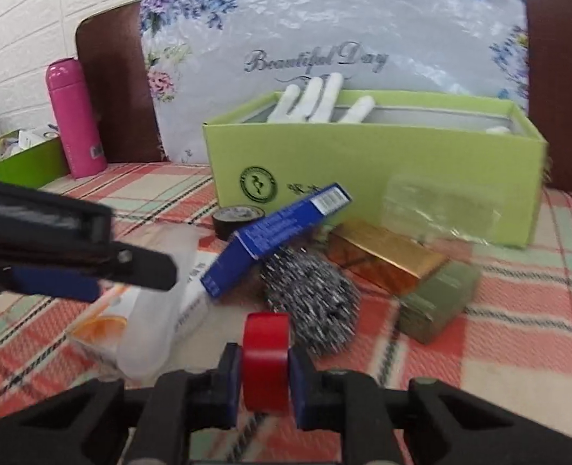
Q: Of the two, the surface at (189, 165) and the plaid cloth at (531, 338), which one is farther back?
A: The surface at (189, 165).
Q: Estimate the distance from the camera to the surface at (453, 210).
A: Around 0.262 m.
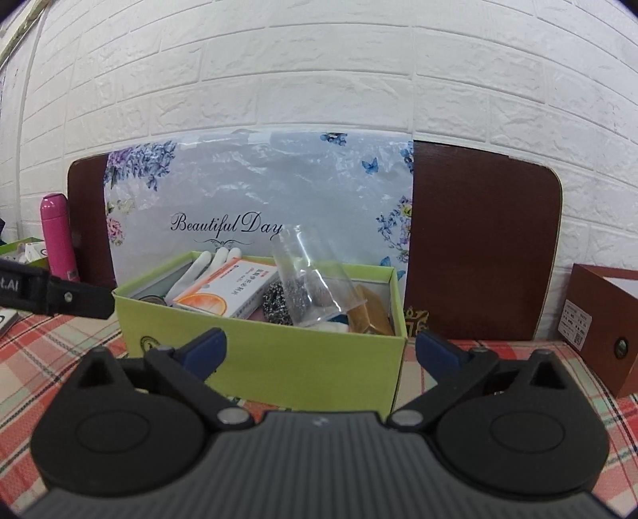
Q: Of the two, the surface at (231, 301) and the surface at (209, 195), which one is farther back?
A: The surface at (209, 195).
Q: Estimate the distance from the camera to the surface at (273, 325).
A: Around 0.211 m.
